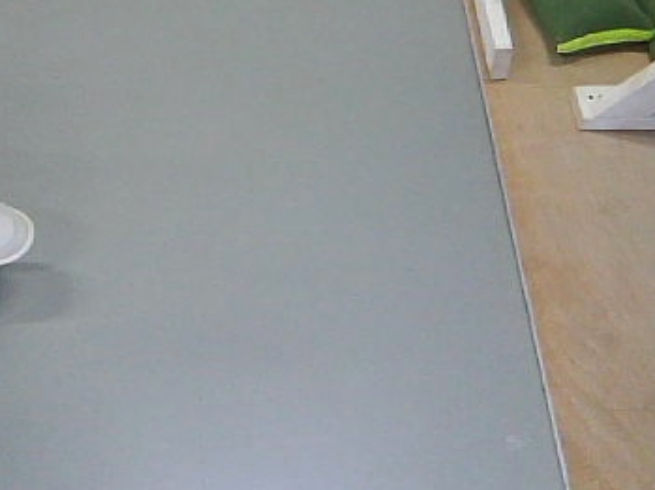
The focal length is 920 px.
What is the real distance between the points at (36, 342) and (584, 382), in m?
0.824
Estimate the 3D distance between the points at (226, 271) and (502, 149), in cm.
52.8
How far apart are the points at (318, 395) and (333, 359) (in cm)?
6.3
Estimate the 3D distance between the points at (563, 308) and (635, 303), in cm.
11.2
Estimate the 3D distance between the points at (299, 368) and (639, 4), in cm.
100.0
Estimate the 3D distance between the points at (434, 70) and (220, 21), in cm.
43.7
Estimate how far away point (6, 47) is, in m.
1.819
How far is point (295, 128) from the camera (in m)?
1.676
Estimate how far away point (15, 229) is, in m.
1.374
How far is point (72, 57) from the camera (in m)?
1.794
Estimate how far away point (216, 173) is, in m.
1.606
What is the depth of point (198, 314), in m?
1.441
